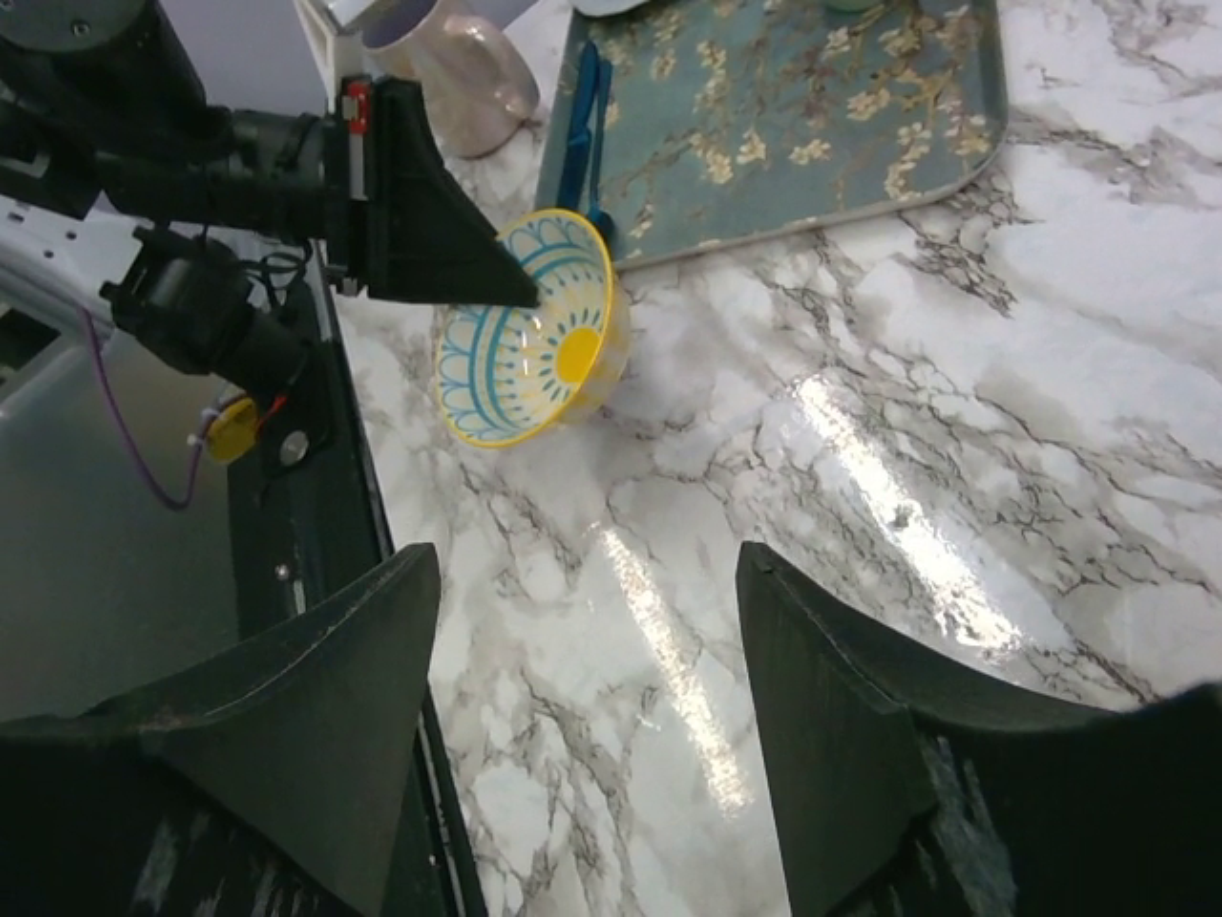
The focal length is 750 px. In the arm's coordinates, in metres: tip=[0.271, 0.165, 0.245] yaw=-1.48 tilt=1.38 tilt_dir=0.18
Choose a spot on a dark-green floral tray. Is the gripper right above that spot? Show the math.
Dark-green floral tray: pixel (766, 115)
Going straight down, the gripper lands at: (824, 723)
Error right in the picture ~ 0.019 m (as if seen from straight overhead; perspective puts the point's pixel left of the landing spot)
Error up in the picture ~ 0.379 m
Picture right, in the arm's axes = (cos(yaw), sin(yaw)) = (cos(-1.48), sin(-1.48)) = (0.091, -0.996)
Picture up, in the arm's axes = (-sin(yaw), cos(yaw)) = (0.996, 0.091)
Move = error right * picture right + error up * picture up = 0.019 * (0.091, -0.996) + 0.379 * (0.996, 0.091) = (0.379, 0.016) m
Target = tip + move = (0.271, 0.165) + (0.379, 0.016) = (0.650, 0.181) m
Length of the move = sqrt(0.379**2 + 0.016**2) = 0.379 m
Lined up (within 0.02 m)? 0.379 >= 0.02, so no
